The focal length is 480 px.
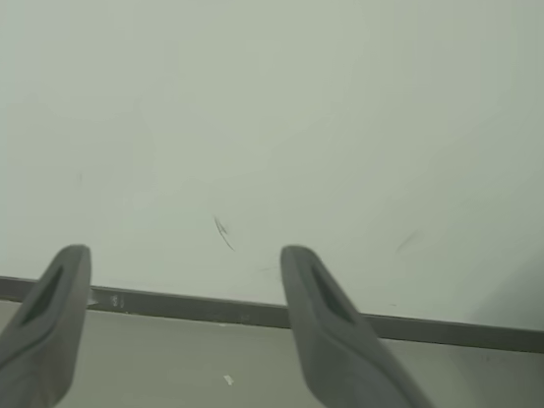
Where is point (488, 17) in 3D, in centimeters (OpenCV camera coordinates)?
(22.0, -19.1, 51.6)

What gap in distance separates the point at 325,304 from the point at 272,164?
51.8cm

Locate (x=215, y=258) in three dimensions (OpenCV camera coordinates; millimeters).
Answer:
(-78, 76, 677)

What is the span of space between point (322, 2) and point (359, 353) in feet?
1.58

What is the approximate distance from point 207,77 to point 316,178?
18.6 cm

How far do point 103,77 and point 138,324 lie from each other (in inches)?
14.35

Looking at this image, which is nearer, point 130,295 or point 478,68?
point 478,68

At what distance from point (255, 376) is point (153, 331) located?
6.18 inches

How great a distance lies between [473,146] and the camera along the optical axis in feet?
1.97

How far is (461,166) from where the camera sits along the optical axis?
2.018 ft

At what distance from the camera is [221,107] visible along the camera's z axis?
55.2 centimetres

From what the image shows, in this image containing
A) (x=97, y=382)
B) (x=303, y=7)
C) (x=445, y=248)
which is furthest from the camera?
(x=445, y=248)

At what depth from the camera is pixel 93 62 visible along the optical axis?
510mm

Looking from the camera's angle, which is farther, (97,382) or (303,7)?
(97,382)

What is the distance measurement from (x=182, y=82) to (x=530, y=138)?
407mm

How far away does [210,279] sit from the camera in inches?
27.54

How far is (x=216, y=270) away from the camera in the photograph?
0.69 metres

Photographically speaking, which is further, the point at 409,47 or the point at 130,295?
the point at 130,295

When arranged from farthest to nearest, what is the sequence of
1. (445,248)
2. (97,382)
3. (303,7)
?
1. (445,248)
2. (97,382)
3. (303,7)

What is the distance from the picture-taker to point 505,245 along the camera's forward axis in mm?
688

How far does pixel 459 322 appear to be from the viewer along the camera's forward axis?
30.33 inches

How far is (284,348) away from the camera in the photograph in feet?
2.32

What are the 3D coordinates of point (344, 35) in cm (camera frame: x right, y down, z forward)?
(7.6, -17.7, 51.6)
